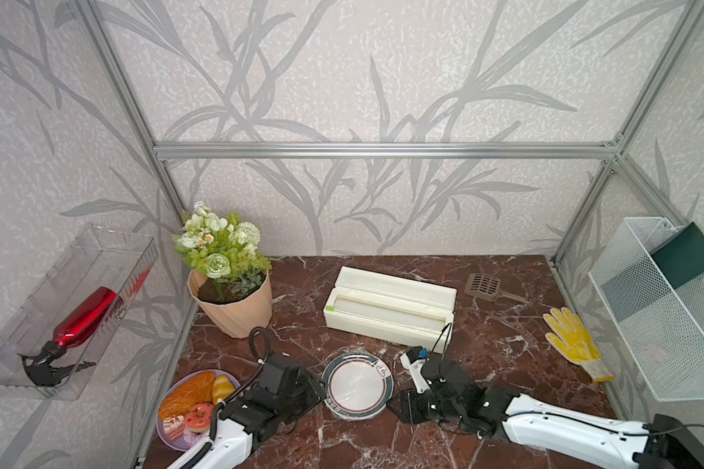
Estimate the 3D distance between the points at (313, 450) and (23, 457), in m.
0.513
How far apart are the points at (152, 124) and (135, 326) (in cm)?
50.0
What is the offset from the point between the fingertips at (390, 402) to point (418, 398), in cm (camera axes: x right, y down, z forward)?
5.0, -3.3, -8.5
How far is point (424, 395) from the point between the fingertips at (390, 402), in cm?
11.8
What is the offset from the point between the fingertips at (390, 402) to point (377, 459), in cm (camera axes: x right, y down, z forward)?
-2.7, 13.2, 1.7
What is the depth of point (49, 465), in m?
0.676
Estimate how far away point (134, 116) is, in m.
0.869
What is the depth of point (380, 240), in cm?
122.8
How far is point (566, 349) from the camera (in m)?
1.012
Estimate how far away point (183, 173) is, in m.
1.027
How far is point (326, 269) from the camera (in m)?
1.211
